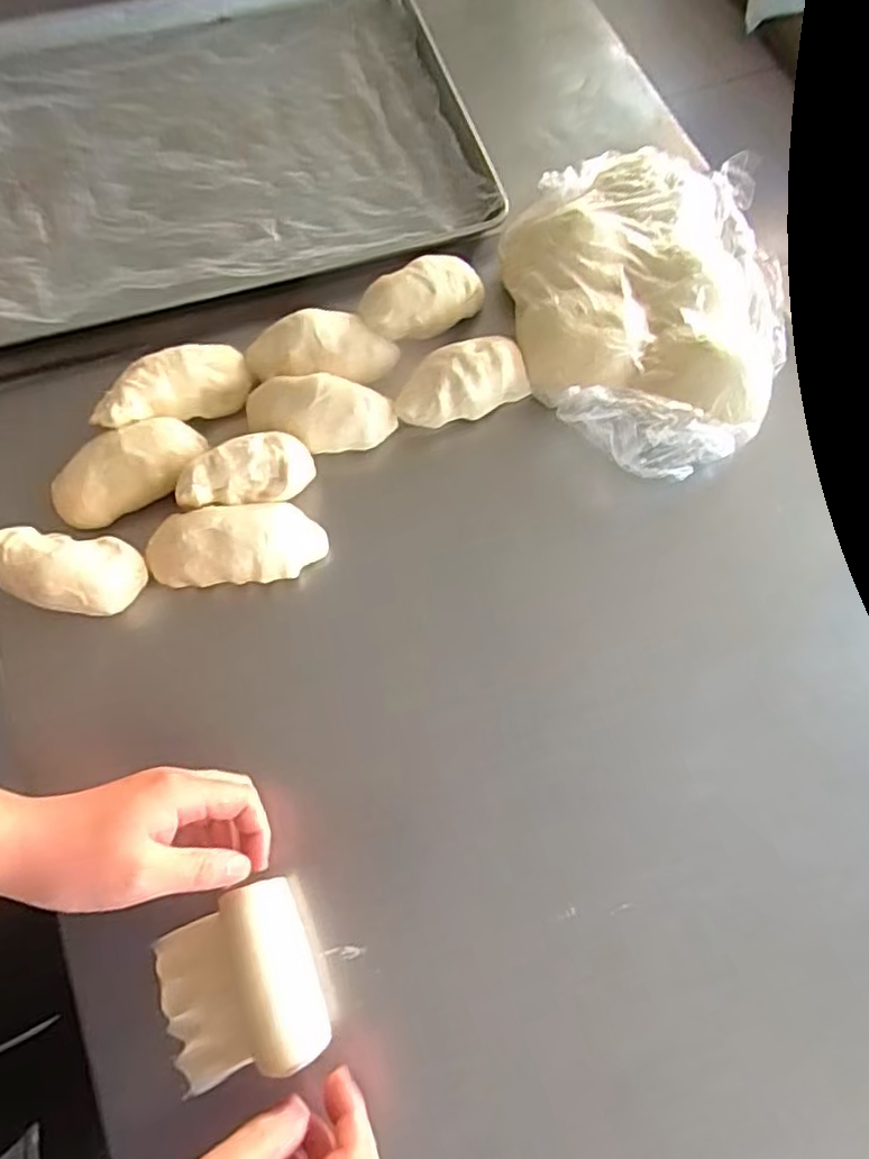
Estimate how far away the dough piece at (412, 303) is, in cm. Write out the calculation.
Edge pixels: (367, 327), (476, 272)
True size ≈ 10.9 cm
Size in the image = √((476 − 367)² + (327 − 272)²) = 122 px
Focal length ≈ 700 px
Distance from the camera = focal length × true size ÷ size in the image = 700 × 10.9 ÷ 122 = 62.5 cm
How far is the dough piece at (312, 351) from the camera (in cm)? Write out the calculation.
Edge pixels: (247, 348), (399, 354)
True size ≈ 13.4 cm
Size in the image = √((399 − 247)² + (354 − 348)²) = 152 px
Distance from the camera = focal length × true size ÷ size in the image = 700 × 13.4 ÷ 152 = 61.7 cm
